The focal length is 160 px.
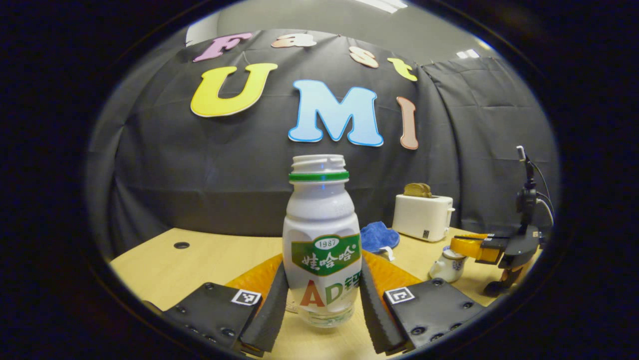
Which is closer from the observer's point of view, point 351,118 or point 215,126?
point 215,126

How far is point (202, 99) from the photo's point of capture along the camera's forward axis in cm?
42.8

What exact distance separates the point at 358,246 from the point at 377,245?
352mm

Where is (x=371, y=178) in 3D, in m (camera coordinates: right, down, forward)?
(0.198, -0.018, 0.595)

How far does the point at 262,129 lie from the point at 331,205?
507 mm

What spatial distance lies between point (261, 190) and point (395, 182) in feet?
1.734

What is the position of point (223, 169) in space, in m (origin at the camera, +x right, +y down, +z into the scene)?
(-0.332, -0.051, 0.475)

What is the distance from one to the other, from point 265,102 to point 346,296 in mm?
633

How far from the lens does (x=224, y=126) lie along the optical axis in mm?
467

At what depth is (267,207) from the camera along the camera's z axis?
51.3cm

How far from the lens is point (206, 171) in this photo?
1.511 feet

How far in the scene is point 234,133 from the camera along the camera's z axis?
47.8cm

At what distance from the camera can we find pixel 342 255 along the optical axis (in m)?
0.090

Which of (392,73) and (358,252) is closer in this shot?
(358,252)

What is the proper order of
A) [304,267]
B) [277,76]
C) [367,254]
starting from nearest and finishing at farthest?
[304,267] < [367,254] < [277,76]

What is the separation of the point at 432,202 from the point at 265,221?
562 mm

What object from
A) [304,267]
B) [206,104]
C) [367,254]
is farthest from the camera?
[206,104]

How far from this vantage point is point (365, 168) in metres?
0.587

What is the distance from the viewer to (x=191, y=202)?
44.9 centimetres

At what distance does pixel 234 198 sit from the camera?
1.598 ft

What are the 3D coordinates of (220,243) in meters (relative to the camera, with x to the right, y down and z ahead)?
(-0.321, 0.222, 0.407)

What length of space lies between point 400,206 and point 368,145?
297 mm

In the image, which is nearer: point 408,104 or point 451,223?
point 451,223
